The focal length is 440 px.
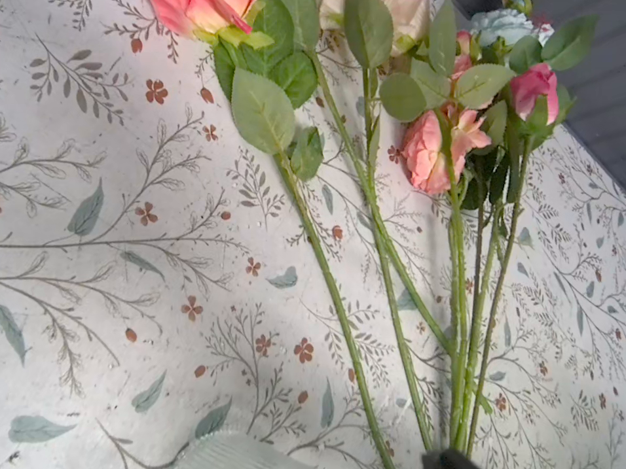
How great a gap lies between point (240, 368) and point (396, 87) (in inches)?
8.77

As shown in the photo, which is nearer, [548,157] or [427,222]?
[427,222]

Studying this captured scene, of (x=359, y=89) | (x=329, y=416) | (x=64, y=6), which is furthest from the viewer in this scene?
(x=359, y=89)

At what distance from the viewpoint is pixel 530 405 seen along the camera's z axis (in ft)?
1.649

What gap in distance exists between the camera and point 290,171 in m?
0.323

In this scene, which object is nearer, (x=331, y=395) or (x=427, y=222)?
(x=331, y=395)

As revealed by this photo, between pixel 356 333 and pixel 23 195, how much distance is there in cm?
25.5

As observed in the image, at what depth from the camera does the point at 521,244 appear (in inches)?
21.91

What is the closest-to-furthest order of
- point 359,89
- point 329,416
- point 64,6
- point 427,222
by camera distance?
point 64,6, point 329,416, point 359,89, point 427,222

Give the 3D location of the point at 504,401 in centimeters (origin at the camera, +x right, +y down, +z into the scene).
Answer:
(17.4, 14.9, 47.6)

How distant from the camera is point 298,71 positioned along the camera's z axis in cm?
31.8

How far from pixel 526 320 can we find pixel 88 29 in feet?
1.630

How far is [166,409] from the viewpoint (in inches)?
9.68

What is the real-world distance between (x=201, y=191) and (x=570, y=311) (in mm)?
495

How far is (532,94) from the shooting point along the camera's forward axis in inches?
17.56

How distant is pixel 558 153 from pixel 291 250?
482mm

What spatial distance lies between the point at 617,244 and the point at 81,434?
75.0 cm

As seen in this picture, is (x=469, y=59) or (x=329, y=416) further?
(x=469, y=59)

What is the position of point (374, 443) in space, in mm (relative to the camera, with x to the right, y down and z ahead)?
(41, 147, 352)

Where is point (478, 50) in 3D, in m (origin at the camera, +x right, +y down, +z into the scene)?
(0.153, -0.168, 0.473)

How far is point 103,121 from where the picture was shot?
0.809 feet

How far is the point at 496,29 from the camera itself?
0.485 metres

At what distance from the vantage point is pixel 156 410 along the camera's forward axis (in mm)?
241
